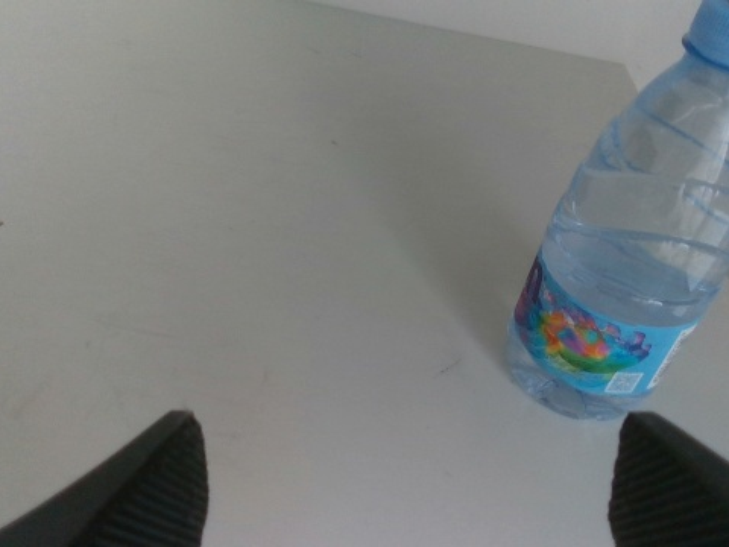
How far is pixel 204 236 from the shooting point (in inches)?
13.19

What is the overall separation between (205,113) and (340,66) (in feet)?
0.41

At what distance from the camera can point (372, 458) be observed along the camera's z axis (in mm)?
259

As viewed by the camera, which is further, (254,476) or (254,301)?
(254,301)

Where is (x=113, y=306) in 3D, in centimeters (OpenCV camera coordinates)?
(-10.6, 1.4, 29.3)

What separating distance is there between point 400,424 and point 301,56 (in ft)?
1.04

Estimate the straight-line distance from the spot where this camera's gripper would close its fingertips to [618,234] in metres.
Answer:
0.15

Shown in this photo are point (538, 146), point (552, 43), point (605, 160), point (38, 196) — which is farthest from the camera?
point (552, 43)

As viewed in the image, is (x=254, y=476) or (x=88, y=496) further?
(x=254, y=476)

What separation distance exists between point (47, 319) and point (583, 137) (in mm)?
364

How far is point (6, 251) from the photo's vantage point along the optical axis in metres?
0.30

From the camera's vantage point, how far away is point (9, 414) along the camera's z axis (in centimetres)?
24.8

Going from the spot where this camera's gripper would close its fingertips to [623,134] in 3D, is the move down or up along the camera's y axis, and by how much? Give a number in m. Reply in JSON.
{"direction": "up", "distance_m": 0.078}

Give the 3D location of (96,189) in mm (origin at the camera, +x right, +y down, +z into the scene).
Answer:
(-134, -42, 347)

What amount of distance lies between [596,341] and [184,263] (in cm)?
18.3

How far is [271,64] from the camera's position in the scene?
0.48m

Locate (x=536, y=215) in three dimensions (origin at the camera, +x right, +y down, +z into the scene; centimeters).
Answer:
(10.0, -3.4, 39.8)

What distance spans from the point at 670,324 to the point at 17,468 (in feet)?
0.75

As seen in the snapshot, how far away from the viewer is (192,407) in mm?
262

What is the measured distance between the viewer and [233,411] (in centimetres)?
26.4

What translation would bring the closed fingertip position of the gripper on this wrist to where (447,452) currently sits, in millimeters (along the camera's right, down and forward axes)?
(23, 38, 149)

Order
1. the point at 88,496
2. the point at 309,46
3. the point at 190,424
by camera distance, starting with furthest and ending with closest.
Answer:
the point at 309,46, the point at 190,424, the point at 88,496

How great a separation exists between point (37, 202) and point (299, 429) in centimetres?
17.4

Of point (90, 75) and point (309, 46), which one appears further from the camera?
point (309, 46)

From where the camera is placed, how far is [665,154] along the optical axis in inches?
8.65

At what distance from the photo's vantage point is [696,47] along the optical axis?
8.16 inches

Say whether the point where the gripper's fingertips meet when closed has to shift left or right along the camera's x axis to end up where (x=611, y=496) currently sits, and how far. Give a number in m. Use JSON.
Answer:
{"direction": "right", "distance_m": 0.034}
